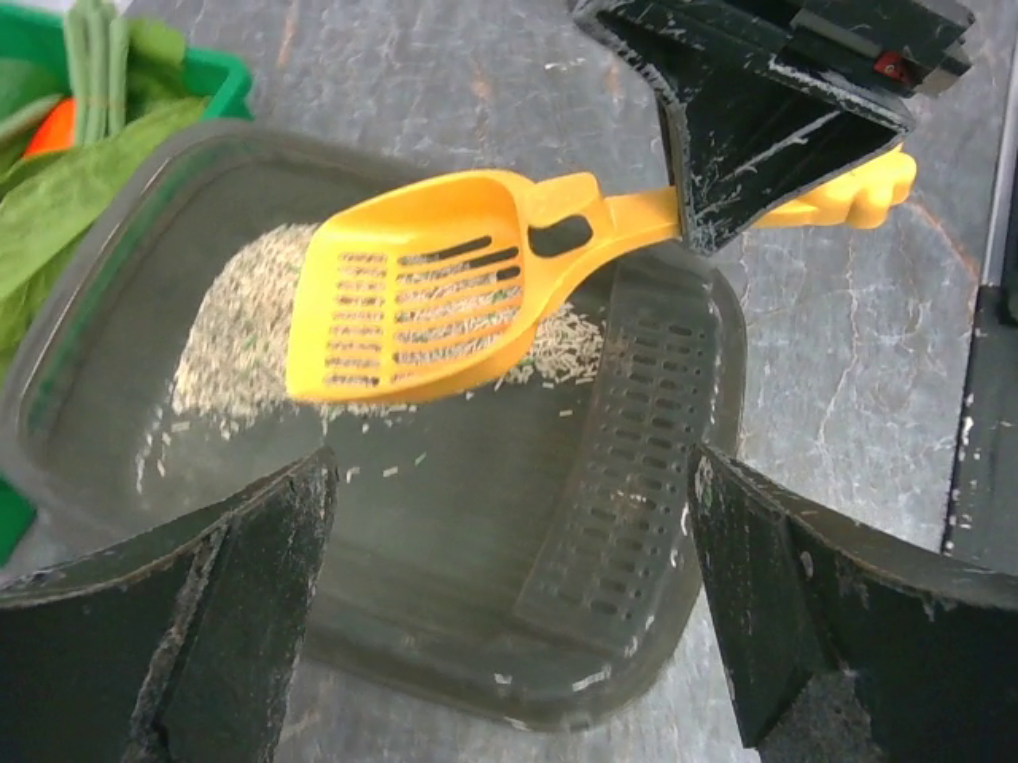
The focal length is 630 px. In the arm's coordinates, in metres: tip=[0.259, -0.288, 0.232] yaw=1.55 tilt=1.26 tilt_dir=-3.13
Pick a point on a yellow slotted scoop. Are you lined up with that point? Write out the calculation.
Yellow slotted scoop: pixel (425, 293)
Spot straight below the gripper: (551, 547)
Gap right in the picture: about -0.046 m
Gap up in the picture: about 0.098 m
Picture right, in the arm's axes = (cos(yaw), sin(yaw)) = (cos(1.55), sin(1.55)) = (0.021, 1.000)
Picture up, in the arm's axes = (-sin(yaw), cos(yaw)) = (-1.000, 0.021)
Move = gap right * picture right + gap up * picture up = -0.046 * (0.021, 1.000) + 0.098 * (-1.000, 0.021) = (-0.099, -0.044) m
Goal = tip + move = (0.259, -0.288) + (-0.099, -0.044) = (0.160, -0.332) m
Length of the move = sqrt((-0.099)^2 + (-0.044)^2) = 0.108 m
Lined up (within 0.02 m)? 0.108 >= 0.02, so no
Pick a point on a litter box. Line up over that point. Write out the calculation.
Litter box: pixel (560, 592)
Spot straight below the gripper: (551, 547)
Gap right in the picture: about 0.003 m
Gap up in the picture: about -0.019 m
Picture right, in the arm's axes = (cos(yaw), sin(yaw)) = (cos(1.55), sin(1.55)) = (0.021, 1.000)
Picture up, in the arm's axes = (-sin(yaw), cos(yaw)) = (-1.000, 0.021)
Move = gap right * picture right + gap up * picture up = 0.003 * (0.021, 1.000) + (-0.019) * (-1.000, 0.021) = (0.019, 0.003) m
Goal = tip + move = (0.259, -0.288) + (0.019, 0.003) = (0.278, -0.285) m
Length of the move = sqrt(0.019^2 + 0.003^2) = 0.019 m
Lined up before the move (within 0.02 m)? 0.019 < 0.02, so yes
